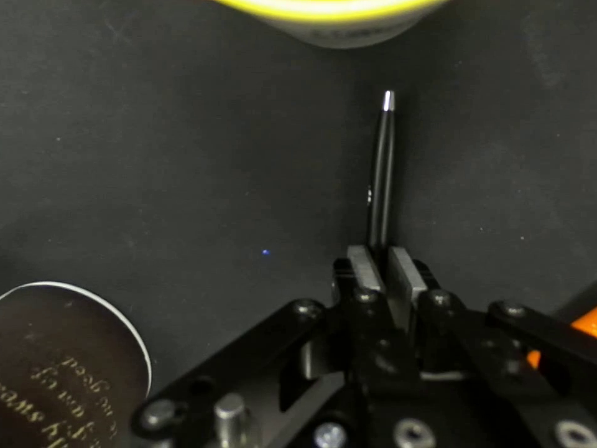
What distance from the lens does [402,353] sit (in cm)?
9.3

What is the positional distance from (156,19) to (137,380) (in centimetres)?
15.2

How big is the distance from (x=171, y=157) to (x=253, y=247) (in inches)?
1.92

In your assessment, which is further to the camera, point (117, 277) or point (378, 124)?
point (117, 277)

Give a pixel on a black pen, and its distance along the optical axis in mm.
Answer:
(381, 168), 153 mm

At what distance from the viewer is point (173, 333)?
196mm

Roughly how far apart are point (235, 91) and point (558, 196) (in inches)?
4.83

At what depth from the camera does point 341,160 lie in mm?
159

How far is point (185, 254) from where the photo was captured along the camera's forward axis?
0.595 feet

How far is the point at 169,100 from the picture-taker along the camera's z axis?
160mm

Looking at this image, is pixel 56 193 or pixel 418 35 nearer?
pixel 418 35

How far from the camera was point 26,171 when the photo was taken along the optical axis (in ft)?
0.582

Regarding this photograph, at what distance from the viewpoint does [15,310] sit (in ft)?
0.563

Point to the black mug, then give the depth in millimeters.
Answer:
[53,379], 152 millimeters

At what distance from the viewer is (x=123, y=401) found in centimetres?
18.0

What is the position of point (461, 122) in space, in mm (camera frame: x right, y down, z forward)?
(57, -35, 149)

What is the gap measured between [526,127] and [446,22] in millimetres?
45

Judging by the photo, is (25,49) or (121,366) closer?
(25,49)

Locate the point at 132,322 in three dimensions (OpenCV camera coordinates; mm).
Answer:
(-77, 46, 197)
